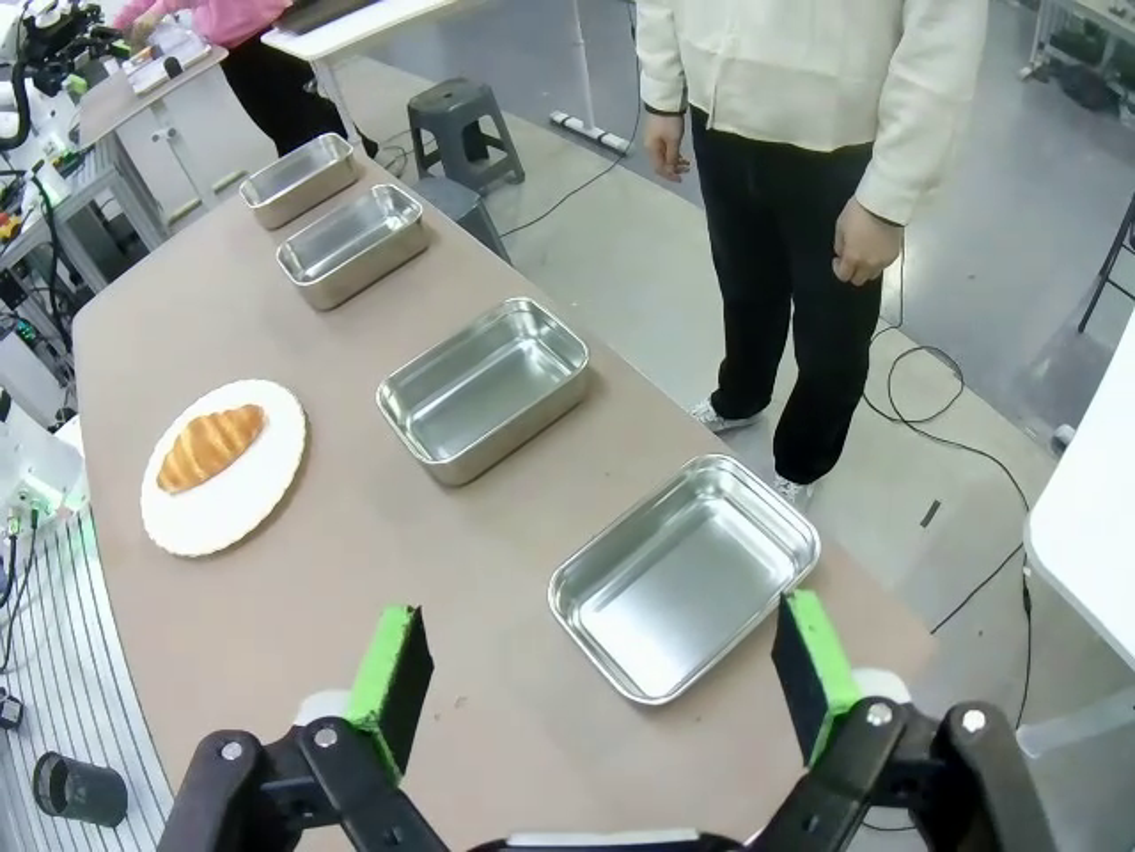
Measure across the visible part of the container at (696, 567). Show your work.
Real span ≈ 13.0 cm
Opposite edges: (629, 511), (740, 637)
Apparent span = √((740 − 629)² + (637 − 511)²) = 168 px
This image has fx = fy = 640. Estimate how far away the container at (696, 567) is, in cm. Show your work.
Distance from the camera = focal length × real span ÷ apparent span = 640 × 13.0 ÷ 168 = 49.5 cm
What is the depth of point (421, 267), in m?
0.767
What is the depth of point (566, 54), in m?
3.128
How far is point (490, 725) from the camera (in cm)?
45.3
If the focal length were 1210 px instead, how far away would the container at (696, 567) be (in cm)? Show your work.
Distance from the camera = focal length × real span ÷ apparent span = 1210 × 13.0 ÷ 168 = 93.6 cm
